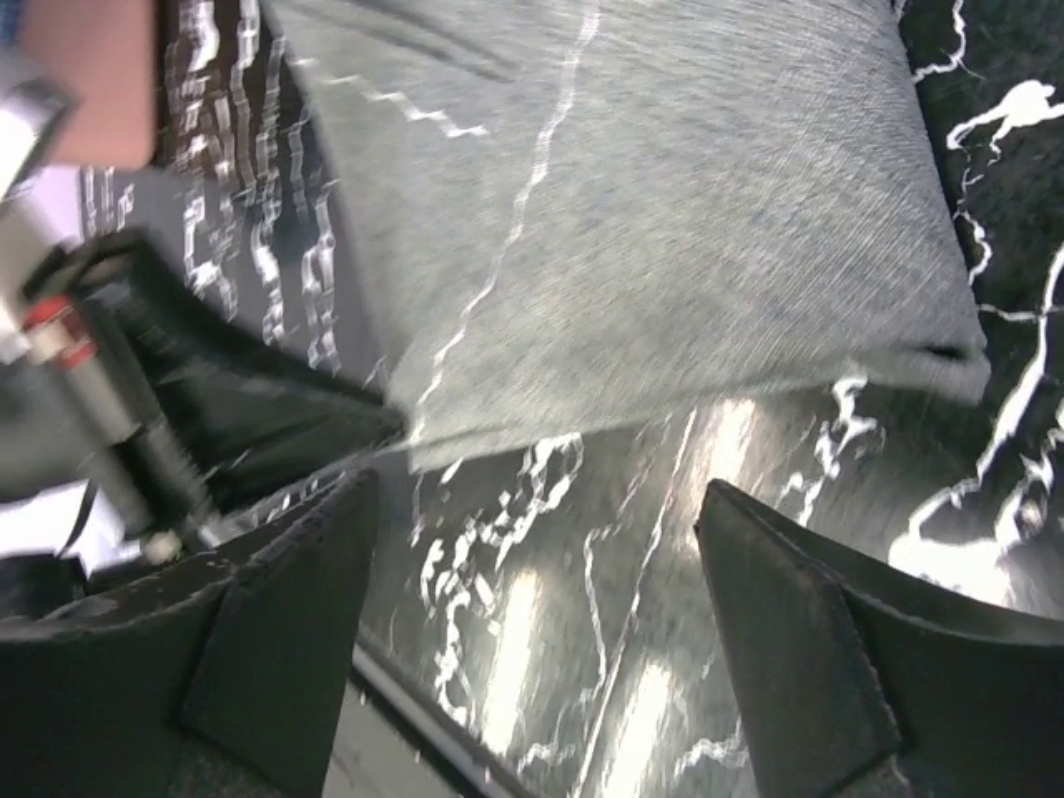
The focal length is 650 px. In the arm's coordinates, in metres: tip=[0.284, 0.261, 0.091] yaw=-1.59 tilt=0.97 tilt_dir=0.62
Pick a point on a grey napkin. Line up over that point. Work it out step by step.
Grey napkin: at (629, 211)
Going straight down, the gripper lands at: (696, 439)
Offset right in the picture ≈ -0.020 m
Offset up in the picture ≈ 0.071 m
Picture right, in the arm's axes = (cos(yaw), sin(yaw)) = (cos(-1.59), sin(-1.59)) = (-0.019, -1.000)
Picture up, in the arm's axes = (-sin(yaw), cos(yaw)) = (1.000, -0.019)
Move = offset right · picture right + offset up · picture up = -0.020 · (-0.019, -1.000) + 0.071 · (1.000, -0.019) = (0.071, 0.019) m
Target = tip + move = (0.284, 0.261) + (0.071, 0.019) = (0.355, 0.280) m
Length of the move = √(0.071² + 0.019²) = 0.073 m
Lined up to begin with (within 0.02 m)? 0.073 ≥ 0.02, so no
